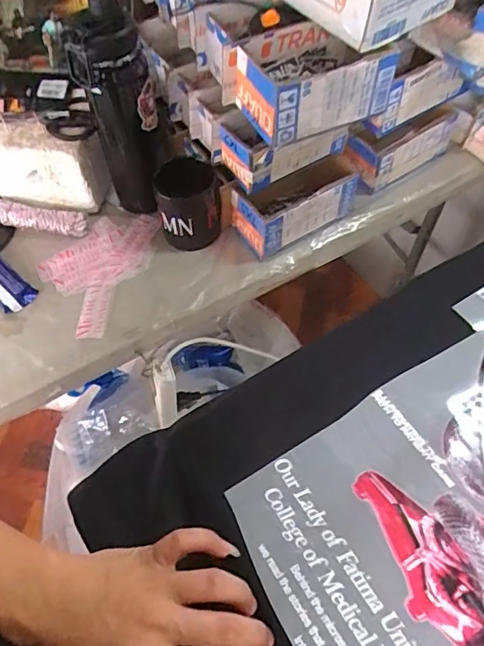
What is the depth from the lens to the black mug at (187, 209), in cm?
66.9
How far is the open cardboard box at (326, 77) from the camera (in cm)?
55.4
